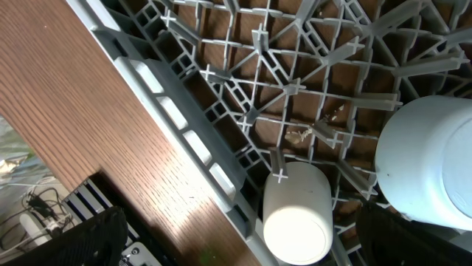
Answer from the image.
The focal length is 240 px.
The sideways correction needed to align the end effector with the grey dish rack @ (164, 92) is 7.1 centimetres left.
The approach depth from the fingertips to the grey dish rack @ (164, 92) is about 15.7 centimetres.
